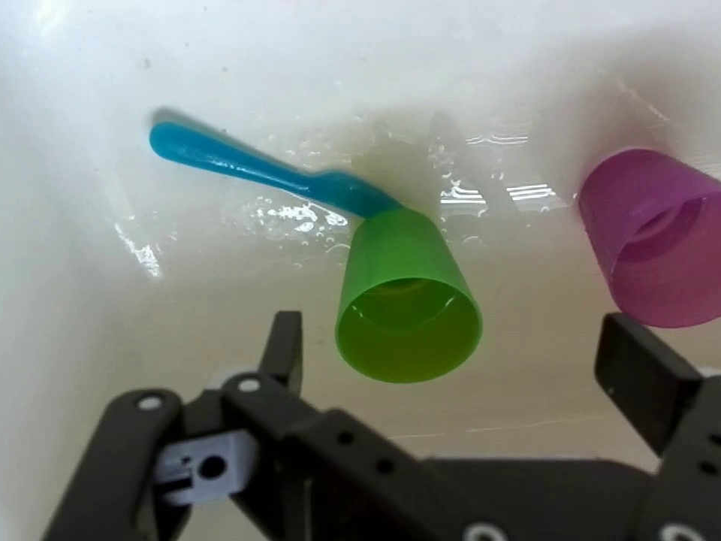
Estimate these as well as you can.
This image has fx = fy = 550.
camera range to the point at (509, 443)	18in
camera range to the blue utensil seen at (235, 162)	12in
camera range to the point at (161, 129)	12in
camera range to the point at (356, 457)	3in
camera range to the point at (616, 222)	11in
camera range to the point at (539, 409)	17in
